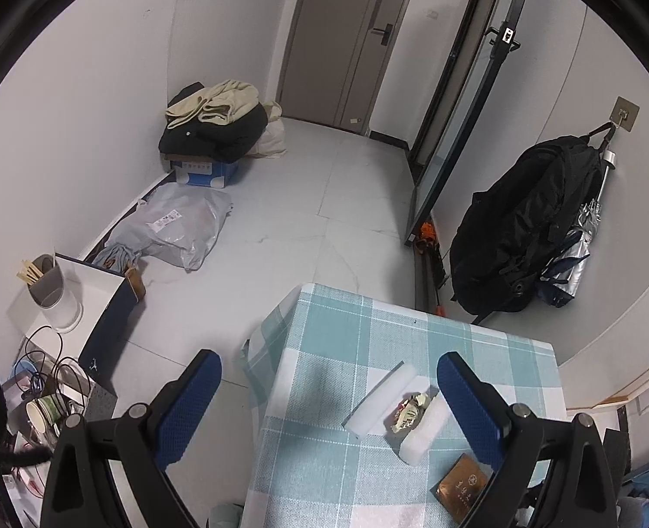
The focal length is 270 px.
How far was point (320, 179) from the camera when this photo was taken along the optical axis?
46.68 inches

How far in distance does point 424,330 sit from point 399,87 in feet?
6.224

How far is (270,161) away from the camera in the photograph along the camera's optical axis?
1.218 meters

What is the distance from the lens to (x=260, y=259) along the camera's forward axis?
769 millimetres

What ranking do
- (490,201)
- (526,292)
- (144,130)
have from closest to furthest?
1. (526,292)
2. (490,201)
3. (144,130)

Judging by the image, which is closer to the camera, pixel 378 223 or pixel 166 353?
pixel 166 353

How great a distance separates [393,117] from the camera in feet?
5.633

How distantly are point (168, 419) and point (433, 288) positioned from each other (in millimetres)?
861

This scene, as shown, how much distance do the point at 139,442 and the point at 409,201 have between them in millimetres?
1329

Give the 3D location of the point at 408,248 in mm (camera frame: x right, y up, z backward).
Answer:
(316, 62, -967)

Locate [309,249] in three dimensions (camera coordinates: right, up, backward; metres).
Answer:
(-0.047, 0.045, -0.844)

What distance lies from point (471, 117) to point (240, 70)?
1.250m

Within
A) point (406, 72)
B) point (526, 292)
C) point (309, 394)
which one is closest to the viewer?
point (309, 394)

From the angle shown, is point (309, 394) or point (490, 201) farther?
point (490, 201)

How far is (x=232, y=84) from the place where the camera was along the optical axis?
844 mm

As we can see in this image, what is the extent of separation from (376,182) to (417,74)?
3.283ft

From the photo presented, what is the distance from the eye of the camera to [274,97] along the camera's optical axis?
173.4cm

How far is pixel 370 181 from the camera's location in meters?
1.292

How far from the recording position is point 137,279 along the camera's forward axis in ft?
1.832

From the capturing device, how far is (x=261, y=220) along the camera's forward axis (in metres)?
0.894

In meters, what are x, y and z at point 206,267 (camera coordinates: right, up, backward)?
(-0.330, -0.006, -0.699)

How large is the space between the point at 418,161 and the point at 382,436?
1.686 meters

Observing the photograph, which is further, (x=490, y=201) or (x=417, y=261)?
(x=417, y=261)
